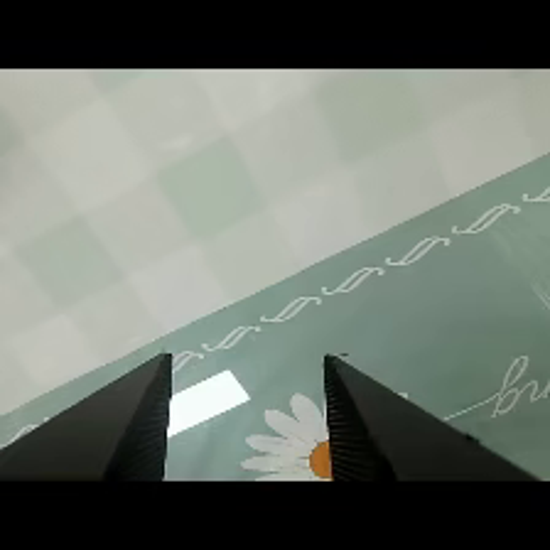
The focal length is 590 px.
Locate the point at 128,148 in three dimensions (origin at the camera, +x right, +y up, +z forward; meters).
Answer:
(-0.056, 0.060, 0.262)

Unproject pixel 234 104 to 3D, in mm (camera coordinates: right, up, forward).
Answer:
(-9, 78, 254)

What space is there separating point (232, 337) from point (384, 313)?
0.08m

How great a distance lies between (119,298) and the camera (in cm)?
30.0

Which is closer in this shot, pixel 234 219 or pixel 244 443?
pixel 234 219

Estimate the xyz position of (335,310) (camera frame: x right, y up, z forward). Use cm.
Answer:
(4.1, -1.4, 31.1)

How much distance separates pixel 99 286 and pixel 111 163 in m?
0.07

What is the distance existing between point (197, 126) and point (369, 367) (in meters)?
0.16

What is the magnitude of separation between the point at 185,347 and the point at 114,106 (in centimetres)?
13.0

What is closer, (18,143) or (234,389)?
(18,143)

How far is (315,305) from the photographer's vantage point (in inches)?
12.15

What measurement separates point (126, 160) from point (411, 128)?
5.05 inches

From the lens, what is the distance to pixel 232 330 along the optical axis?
31.3 cm

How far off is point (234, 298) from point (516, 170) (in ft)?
0.49

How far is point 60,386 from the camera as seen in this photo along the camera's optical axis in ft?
1.07

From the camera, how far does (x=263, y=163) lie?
0.27 meters

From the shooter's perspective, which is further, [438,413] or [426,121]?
[438,413]

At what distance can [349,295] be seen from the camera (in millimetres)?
306

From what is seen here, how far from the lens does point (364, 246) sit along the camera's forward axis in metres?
0.29

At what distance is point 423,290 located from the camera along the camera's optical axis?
30.8 centimetres

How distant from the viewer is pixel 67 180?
26.8 cm
